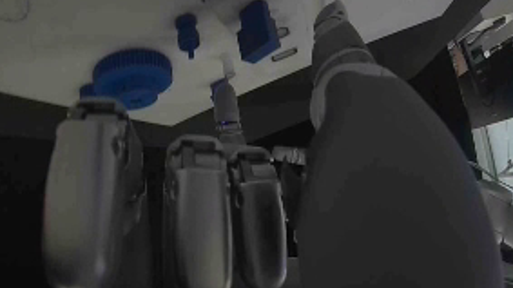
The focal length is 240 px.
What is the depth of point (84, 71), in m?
0.138
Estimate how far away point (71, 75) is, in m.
0.133
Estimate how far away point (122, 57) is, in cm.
14.0
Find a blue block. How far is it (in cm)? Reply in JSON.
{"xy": [258, 38], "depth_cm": 13.3}
